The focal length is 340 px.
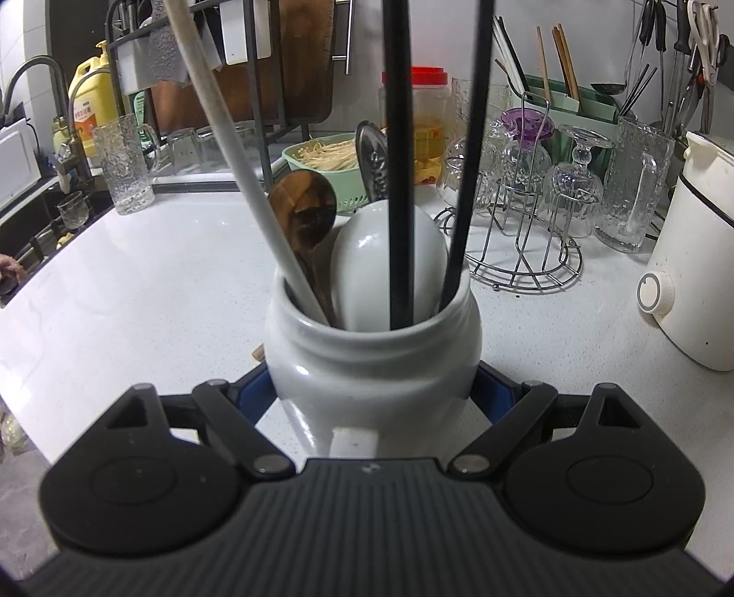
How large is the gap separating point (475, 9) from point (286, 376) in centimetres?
52.8

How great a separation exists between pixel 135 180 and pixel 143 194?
0.029 meters

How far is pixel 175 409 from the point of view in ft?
0.254

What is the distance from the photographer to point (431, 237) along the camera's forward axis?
10.6 cm

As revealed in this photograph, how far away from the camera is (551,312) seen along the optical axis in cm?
26.1

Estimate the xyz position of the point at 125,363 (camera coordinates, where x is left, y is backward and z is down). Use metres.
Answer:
(0.206, -0.223, 0.066)

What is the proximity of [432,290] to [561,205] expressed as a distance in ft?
0.921

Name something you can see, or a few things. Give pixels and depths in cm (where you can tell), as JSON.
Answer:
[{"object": "straight black utensil handle", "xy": [398, 184]}, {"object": "bench", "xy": [138, 285], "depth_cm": 30.1}, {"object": "white ceramic utensil crock", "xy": [373, 363], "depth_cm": 8.3}, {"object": "brown wooden spoon", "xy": [303, 216], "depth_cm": 10.3}]

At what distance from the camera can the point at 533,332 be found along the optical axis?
24.5 cm

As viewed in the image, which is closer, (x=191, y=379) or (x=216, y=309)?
(x=191, y=379)

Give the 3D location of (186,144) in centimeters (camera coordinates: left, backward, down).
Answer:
(31.9, -48.8, -24.2)

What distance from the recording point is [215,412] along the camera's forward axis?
0.071 m

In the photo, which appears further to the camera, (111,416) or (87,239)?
(87,239)

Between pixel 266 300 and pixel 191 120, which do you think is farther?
pixel 191 120

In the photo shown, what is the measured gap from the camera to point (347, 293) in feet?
0.332

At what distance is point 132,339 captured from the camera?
9.60 inches

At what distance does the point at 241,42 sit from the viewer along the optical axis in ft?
1.070

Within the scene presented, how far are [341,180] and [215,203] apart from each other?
0.688 ft
